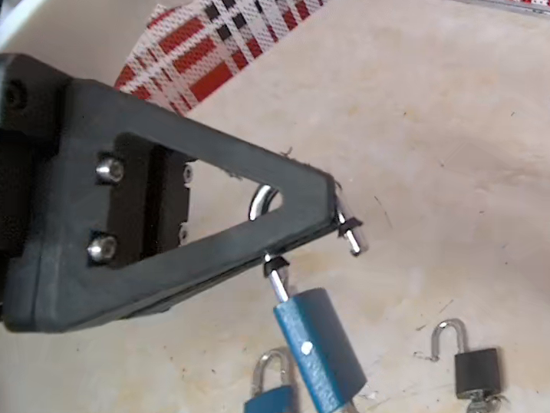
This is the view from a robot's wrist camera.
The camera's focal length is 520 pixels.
camera to pixel 249,229 distance pls Answer: Looks like 6.6 in.
Is pixel 199,61 farther from the camera than pixel 520,26? (Y/N) Answer: Y
Could you estimate how much farther pixel 522,143 is from the camera than pixel 76,70? Answer: Pixel 522,143 is 10.5 in farther back.
What is the distance between the camera and pixel 378,177? Answer: 21.2 in.
Find the distance between pixel 318,67 and the camera. Answer: About 28.6 in from the camera.
How long would a straight line from pixel 520,26 to pixel 378,177 be? Answer: Best guess: 10.7 in.
